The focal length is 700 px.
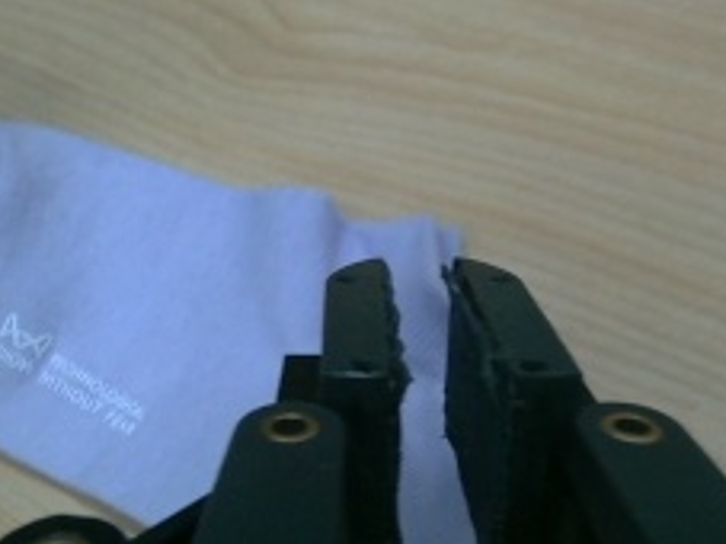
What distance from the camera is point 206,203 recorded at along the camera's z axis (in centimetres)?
18.4

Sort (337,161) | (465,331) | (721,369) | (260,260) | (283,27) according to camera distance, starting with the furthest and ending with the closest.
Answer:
(283,27), (337,161), (260,260), (721,369), (465,331)

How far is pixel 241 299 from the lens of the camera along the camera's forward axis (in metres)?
0.168

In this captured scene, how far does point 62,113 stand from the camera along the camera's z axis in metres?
0.217

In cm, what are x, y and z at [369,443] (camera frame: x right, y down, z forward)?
(0.1, 1.9, 7.5)

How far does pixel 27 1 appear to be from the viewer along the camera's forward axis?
0.251 m

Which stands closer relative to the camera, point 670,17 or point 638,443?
point 638,443

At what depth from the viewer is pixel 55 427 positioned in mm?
156

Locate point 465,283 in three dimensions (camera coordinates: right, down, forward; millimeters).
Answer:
(15, 2, 100)

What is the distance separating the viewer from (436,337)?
15.7cm

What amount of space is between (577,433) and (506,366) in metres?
0.011

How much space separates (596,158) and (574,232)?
2.5 cm

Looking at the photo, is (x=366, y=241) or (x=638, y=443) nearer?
(x=638, y=443)

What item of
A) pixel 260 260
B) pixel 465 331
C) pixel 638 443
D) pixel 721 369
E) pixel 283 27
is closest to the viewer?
pixel 638 443

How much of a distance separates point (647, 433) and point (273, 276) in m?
0.111

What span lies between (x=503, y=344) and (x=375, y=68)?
150 mm

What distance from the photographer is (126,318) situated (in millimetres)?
169

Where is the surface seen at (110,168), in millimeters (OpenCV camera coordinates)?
(-70, -29, 192)

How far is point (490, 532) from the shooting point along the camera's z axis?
7.9 cm

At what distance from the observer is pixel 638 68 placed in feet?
0.665

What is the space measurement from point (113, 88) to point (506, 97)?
4.85 inches

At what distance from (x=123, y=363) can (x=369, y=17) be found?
136 mm

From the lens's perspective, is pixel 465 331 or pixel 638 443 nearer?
pixel 638 443
